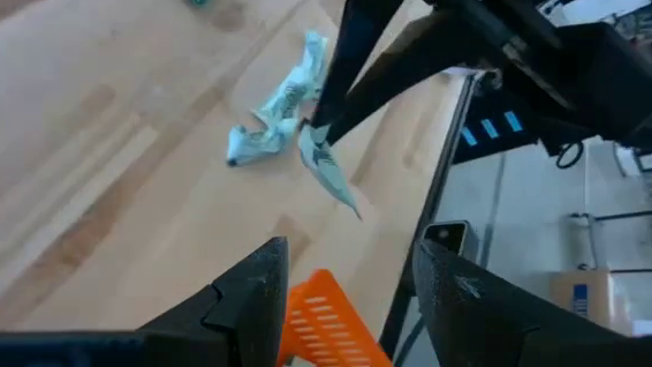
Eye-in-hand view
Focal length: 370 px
Tell me the distance from the viewpoint to point (644, 194). No need to be exact.
Answer:
Approximately 179 in.
Tell me the distance from the viewpoint to point (73, 285). No need to be exact.
Answer:
Approximately 7 in.
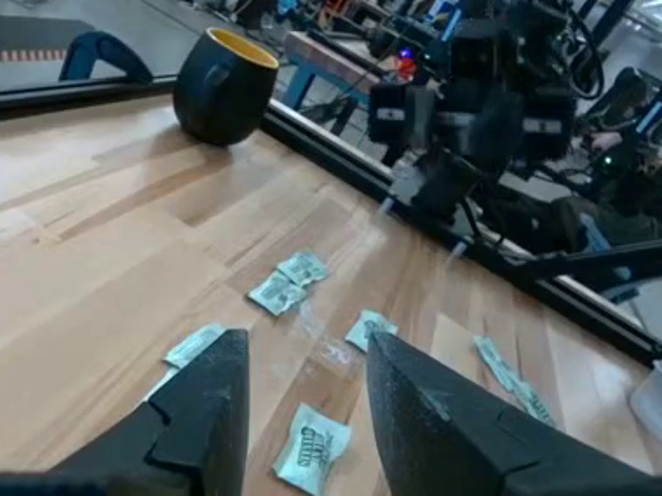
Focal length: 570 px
Tell me the distance from the viewpoint to point (556, 423). No need to be exact.
Answer:
Approximately 20 in.
Tell me the distance from the viewpoint to point (0, 30). No need to be exact.
Answer:
Approximately 104 in.
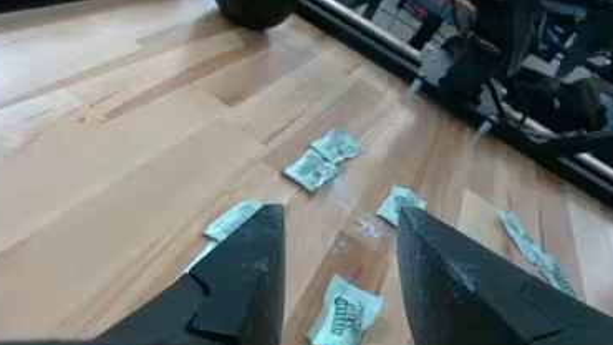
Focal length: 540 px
Tell me the distance from the viewpoint to point (128, 45). No need to be exact.
Answer:
Approximately 18 in.
Tell me the distance from the viewpoint to point (257, 151). No need to be exact.
Answer:
Approximately 17 in.
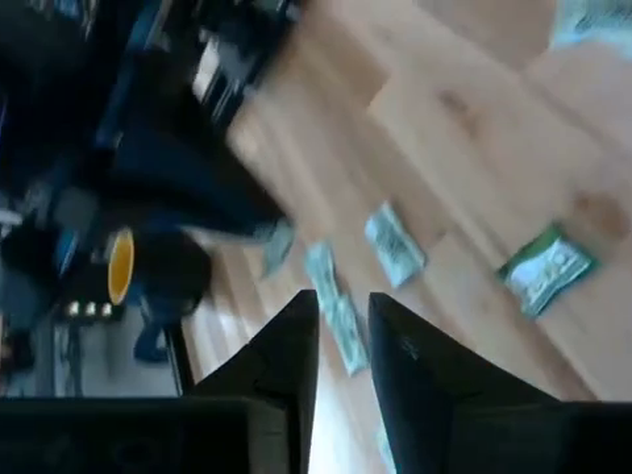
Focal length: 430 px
Tell me the distance from the viewpoint to point (242, 342). No need to be exact.
Answer:
Approximately 19 in.
Tell me the distance from the viewpoint to point (526, 292). No need to be exact.
Answer:
Approximately 10 in.
